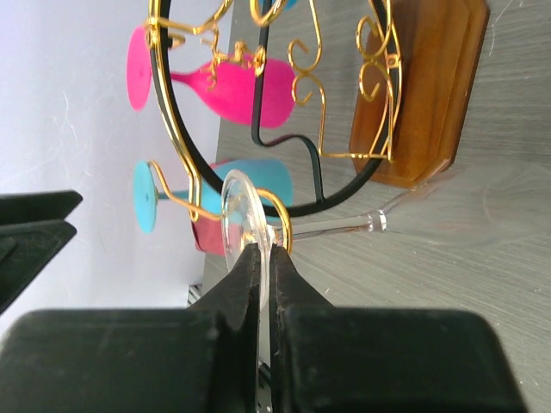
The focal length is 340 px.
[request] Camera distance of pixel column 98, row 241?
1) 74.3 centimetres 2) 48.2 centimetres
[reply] 1) 74.3 centimetres
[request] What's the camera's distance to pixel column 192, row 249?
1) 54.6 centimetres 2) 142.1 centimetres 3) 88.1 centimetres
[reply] 3) 88.1 centimetres
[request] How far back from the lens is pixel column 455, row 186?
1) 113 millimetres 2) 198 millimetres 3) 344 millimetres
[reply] 3) 344 millimetres
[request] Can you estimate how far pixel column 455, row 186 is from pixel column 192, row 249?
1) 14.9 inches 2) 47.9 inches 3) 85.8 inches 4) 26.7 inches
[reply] 4) 26.7 inches
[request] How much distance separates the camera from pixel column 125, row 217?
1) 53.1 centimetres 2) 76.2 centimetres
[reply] 2) 76.2 centimetres
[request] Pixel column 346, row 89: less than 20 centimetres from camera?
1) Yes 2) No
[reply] 2) No
